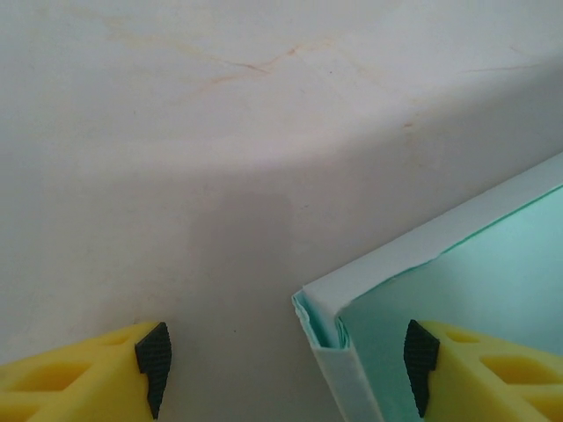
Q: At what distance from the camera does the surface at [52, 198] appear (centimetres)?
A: 9.4 cm.
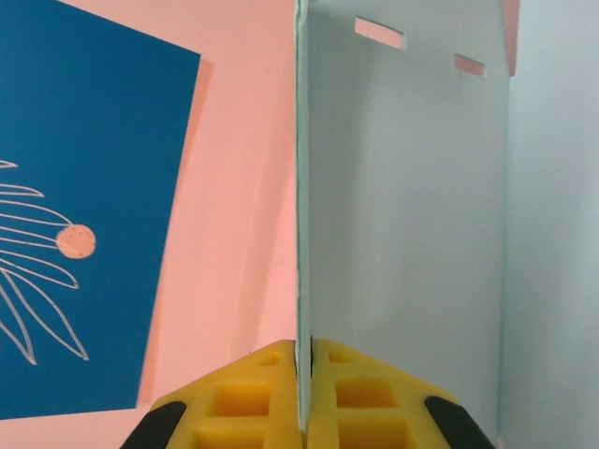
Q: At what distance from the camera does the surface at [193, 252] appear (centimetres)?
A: 43.7 cm.
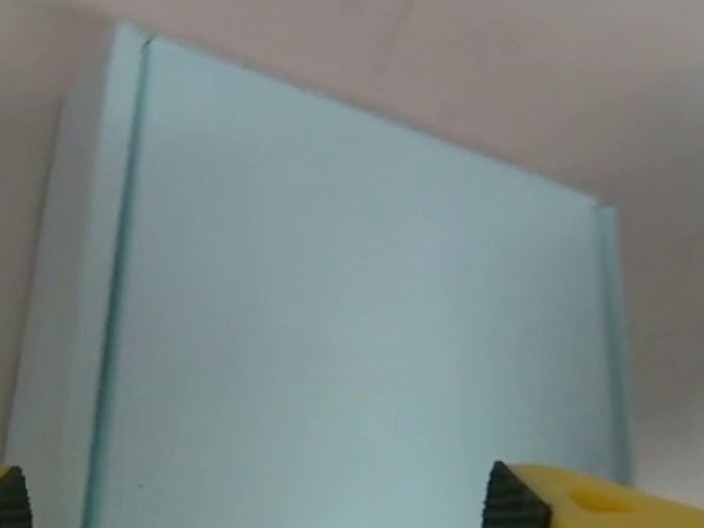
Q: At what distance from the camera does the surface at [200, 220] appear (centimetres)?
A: 14.6 cm.
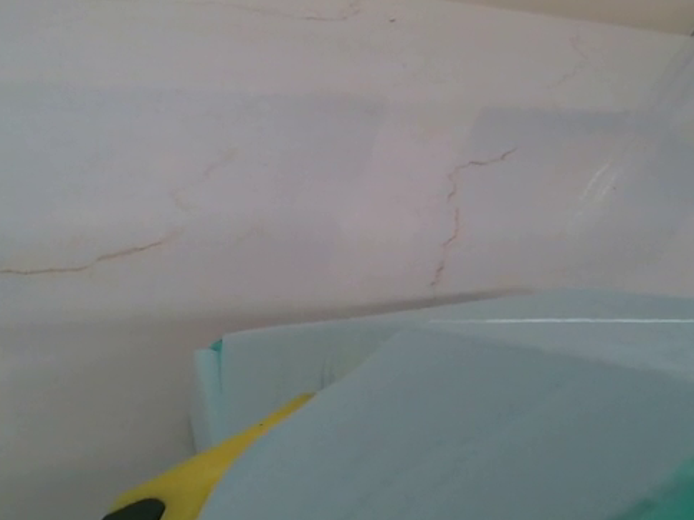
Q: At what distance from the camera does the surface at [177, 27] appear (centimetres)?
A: 33.8 cm.
